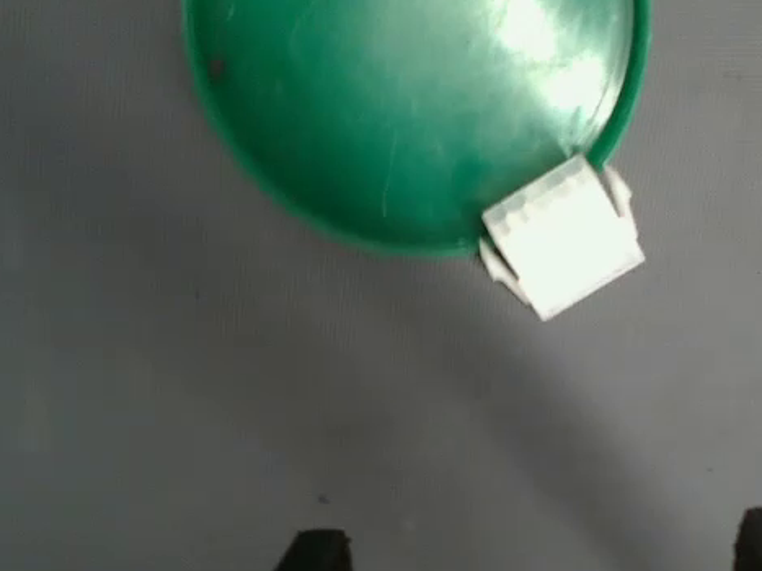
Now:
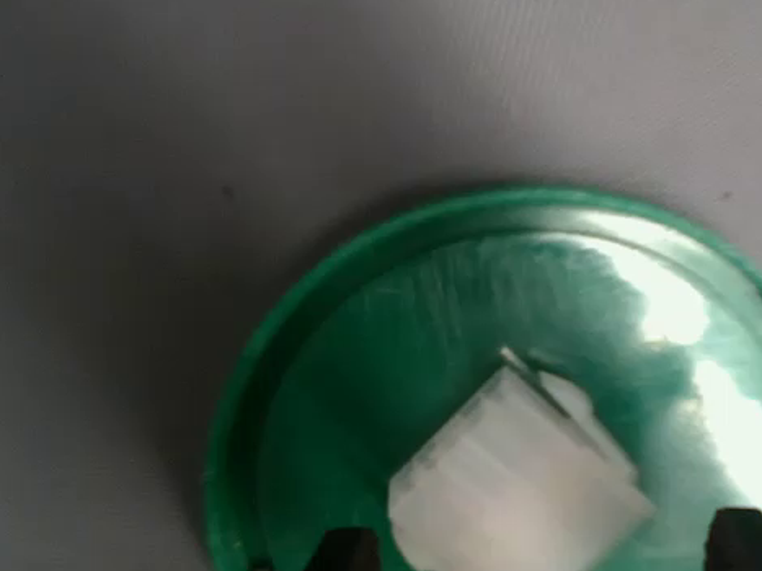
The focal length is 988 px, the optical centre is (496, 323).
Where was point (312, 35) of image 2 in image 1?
out of view
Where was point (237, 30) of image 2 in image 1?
out of view
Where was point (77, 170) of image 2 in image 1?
out of view
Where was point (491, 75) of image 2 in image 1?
out of view
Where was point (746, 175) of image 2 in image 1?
out of view
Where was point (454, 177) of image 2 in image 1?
out of view
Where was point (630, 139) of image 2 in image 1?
out of view
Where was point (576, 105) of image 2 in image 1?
out of view
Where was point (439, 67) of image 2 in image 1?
out of view
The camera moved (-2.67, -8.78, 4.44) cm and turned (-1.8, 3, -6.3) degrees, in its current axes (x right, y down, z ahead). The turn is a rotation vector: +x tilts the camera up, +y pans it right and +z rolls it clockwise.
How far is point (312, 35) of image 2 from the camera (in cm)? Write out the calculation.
Same point in image 1: out of view, so can't triangulate
Depth ≈ 12.0 cm
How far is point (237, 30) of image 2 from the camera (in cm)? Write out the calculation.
Same point in image 1: out of view, so can't triangulate
Depth ≈ 11.9 cm
